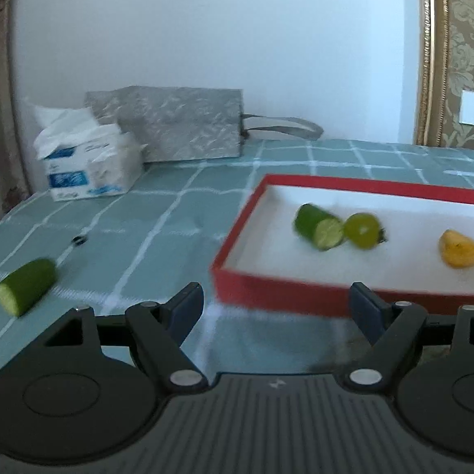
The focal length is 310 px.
If a pointer landed on the round green fruit at pixel (362, 231) when it was meant for the tissue pack, which direction would correct it, right or left? Return JSON.
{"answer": "left"}
Setting something down next to the round green fruit at pixel (362, 231) but not between the round green fruit at pixel (362, 231) and the tissue pack, which side of the round green fruit at pixel (362, 231) should it go, left or right? Return JSON.
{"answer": "right"}
If I poke the shallow red tray at pixel (386, 183) on its left side, will it slide toward the centre of the photo? Return JSON.
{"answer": "no"}
Would someone be mistaken to describe the round green fruit at pixel (362, 231) as smaller than the tissue pack? Return JSON.
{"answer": "no"}
